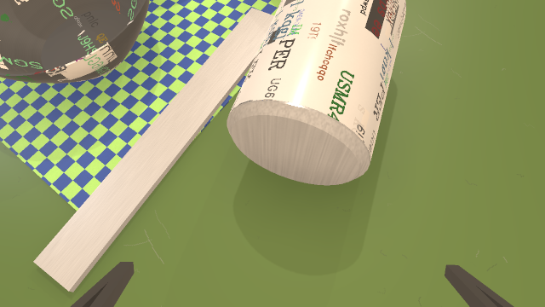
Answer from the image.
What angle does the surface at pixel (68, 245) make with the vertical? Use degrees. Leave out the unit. 90
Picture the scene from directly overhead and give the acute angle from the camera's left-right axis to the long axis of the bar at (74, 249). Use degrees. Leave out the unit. 58
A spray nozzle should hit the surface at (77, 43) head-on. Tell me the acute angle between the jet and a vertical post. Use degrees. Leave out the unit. 0
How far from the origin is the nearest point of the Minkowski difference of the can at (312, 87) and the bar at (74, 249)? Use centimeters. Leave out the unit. 2
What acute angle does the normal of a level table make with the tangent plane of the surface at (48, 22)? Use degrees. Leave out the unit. 43
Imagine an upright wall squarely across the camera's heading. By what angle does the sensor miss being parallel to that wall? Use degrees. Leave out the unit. 62
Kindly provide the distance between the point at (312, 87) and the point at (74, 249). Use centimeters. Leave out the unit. 16
